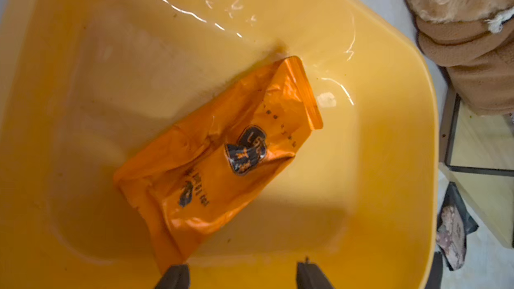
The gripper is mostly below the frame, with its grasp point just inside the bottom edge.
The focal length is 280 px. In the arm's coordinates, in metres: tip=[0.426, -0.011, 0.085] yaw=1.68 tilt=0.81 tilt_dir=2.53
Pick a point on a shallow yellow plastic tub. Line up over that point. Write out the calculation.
Shallow yellow plastic tub: at (397, 156)
Where the gripper would land: (184, 243)
Error right in the image ~ 0.170 m
Error up in the image ~ 0.039 m
Image right, in the arm's axes = (cos(yaw), sin(yaw)) = (cos(1.68), sin(1.68)) = (-0.109, 0.994)
Image up, in the arm's axes = (-sin(yaw), cos(yaw)) = (-0.994, -0.109)
Move = error right * image right + error up * image up = 0.170 * (-0.109, 0.994) + 0.039 * (-0.994, -0.109) = (-0.057, 0.165) m
New position = tip + move = (0.426, -0.011) + (-0.057, 0.165) = (0.369, 0.154) m
Distance to move = sqrt((-0.057)**2 + 0.165**2) = 0.175 m
Lined up before moving (within 0.02 m)? 0.175 >= 0.02, so no
